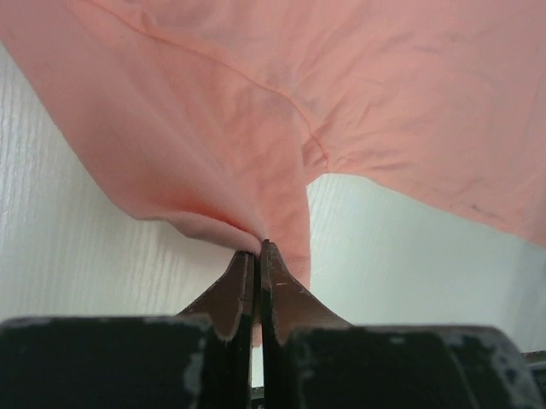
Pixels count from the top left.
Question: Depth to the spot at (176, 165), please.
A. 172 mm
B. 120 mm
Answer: A

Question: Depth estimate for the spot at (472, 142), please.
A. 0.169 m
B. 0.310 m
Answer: B

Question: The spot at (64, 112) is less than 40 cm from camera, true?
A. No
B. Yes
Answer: B

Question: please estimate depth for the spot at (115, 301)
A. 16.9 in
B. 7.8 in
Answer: B

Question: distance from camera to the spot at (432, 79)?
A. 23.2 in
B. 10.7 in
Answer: B

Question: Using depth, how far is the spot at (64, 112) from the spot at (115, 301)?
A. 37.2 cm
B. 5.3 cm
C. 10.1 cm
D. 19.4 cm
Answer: C

